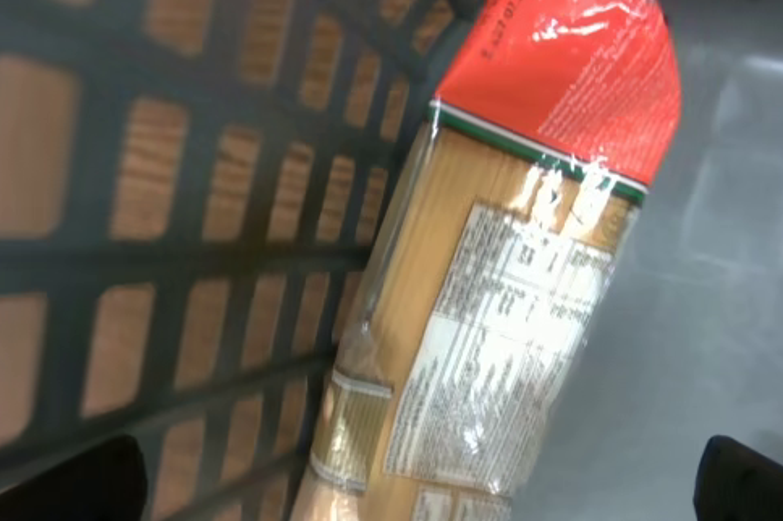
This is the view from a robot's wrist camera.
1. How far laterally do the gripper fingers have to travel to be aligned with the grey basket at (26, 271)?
Left by 2.4 in.
